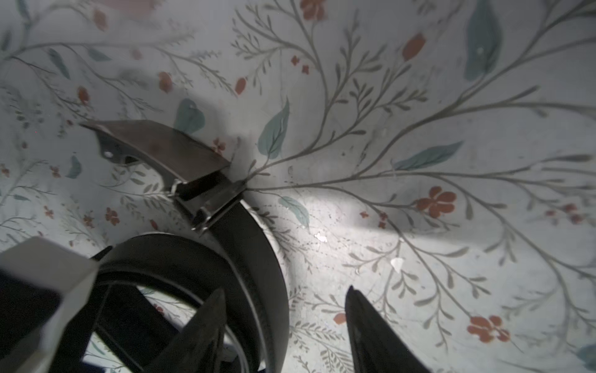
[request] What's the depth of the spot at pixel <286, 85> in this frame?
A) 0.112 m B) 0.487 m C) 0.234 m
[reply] A
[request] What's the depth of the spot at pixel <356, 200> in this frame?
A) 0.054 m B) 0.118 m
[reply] B
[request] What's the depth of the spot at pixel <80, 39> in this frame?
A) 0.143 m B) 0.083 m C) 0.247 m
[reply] A
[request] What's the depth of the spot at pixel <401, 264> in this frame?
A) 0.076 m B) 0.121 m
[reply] B
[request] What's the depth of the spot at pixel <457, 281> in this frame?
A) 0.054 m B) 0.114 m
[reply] B
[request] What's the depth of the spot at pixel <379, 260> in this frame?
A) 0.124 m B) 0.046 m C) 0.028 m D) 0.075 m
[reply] A
